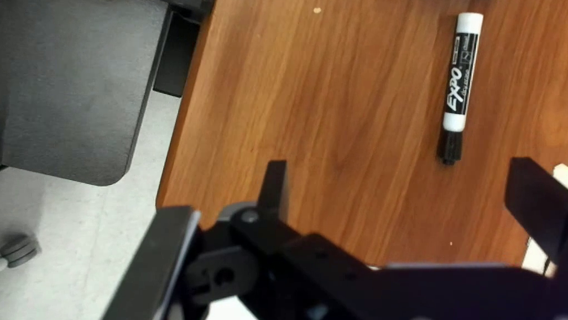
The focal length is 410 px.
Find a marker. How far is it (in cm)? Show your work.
Location: (460, 75)
Edges: (446, 164), (471, 12)
Apparent size = sqrt((471 - 446)^2 + (164 - 12)^2) = 154 px
Physical size ≈ 12.0 cm
Distance from the camera = focal length * physical size / apparent size = 410 * 12.0 / 154 = 31.9 cm
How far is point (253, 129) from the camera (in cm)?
30.5
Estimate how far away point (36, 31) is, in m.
0.284
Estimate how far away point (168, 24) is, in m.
0.308
